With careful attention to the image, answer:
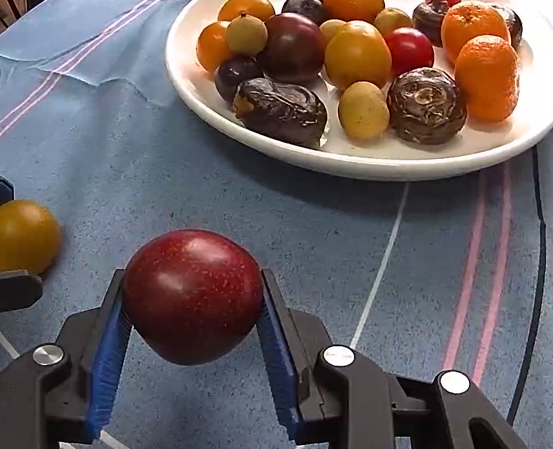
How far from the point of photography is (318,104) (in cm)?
18.3

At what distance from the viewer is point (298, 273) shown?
163 millimetres

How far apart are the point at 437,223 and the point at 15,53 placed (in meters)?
0.396

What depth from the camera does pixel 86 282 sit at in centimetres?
16.6

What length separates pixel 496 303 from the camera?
0.477 ft

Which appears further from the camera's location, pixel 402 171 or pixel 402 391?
pixel 402 171

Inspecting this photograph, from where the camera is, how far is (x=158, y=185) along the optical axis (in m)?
0.197

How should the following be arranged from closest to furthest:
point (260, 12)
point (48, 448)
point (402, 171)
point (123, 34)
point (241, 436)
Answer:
1. point (48, 448)
2. point (241, 436)
3. point (402, 171)
4. point (260, 12)
5. point (123, 34)

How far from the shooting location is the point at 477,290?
152mm

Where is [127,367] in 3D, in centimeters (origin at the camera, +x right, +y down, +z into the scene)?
(-5.6, 5.8, 14.3)

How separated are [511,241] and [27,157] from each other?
28.2cm

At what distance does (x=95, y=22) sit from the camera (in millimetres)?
324

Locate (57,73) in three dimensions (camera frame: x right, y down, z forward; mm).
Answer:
(-180, -125, 278)

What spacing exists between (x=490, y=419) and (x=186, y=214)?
155mm

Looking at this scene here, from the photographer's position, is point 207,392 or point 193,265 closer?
point 193,265

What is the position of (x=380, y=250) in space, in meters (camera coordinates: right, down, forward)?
(0.045, 0.012, 0.167)

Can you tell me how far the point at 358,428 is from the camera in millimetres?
66

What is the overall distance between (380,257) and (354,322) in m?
0.031

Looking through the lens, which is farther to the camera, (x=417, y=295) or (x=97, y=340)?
(x=417, y=295)

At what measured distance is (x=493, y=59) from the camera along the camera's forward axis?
16.5 centimetres

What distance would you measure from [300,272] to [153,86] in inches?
6.33

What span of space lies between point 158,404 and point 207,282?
0.069 m

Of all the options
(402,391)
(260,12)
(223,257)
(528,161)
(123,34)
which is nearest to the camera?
(402,391)
